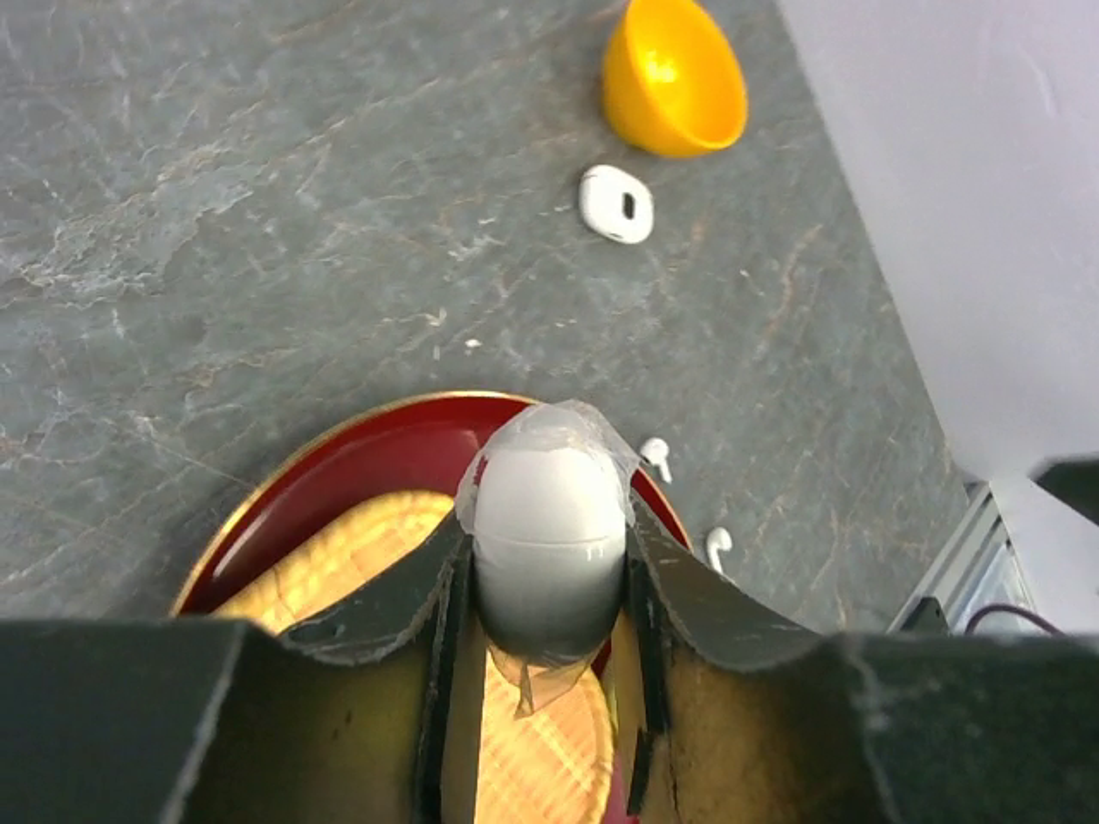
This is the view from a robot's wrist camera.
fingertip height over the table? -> 19 cm.
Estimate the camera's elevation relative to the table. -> 31 cm.
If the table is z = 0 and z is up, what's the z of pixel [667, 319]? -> 0 cm.
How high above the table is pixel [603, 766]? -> 3 cm.
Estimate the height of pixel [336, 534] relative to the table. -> 3 cm.
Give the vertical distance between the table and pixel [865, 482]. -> 0 cm.
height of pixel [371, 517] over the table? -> 3 cm.
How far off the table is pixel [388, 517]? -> 3 cm.
